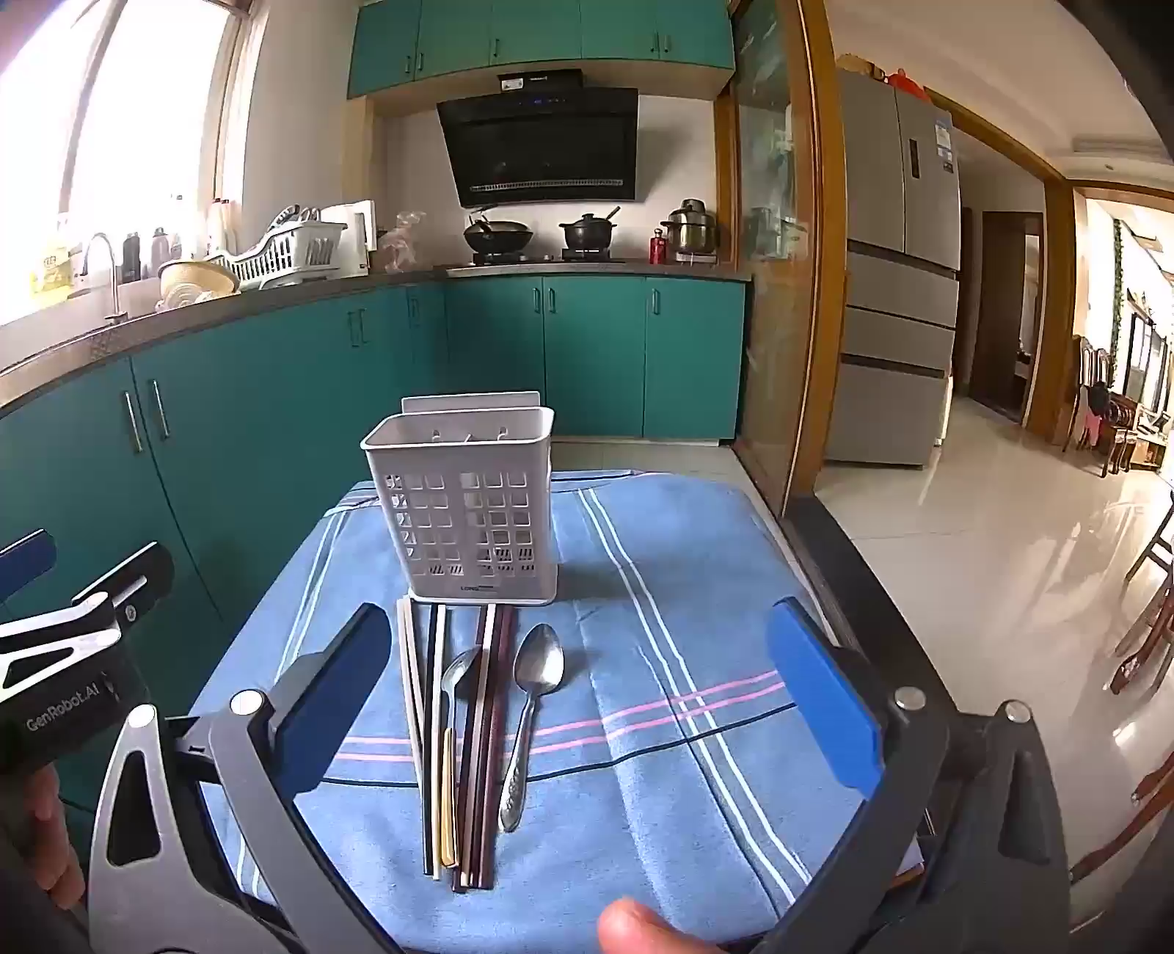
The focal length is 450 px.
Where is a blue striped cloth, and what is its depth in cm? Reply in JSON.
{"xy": [660, 771], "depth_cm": 23.2}
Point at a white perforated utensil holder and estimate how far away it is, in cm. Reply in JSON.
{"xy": [469, 506], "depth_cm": 33.1}
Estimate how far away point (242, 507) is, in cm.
69.0
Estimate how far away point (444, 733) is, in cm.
25.3
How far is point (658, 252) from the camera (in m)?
1.995
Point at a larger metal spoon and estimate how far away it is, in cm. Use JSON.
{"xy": [529, 704], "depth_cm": 28.2}
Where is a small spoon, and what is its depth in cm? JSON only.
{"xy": [457, 676], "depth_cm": 28.3}
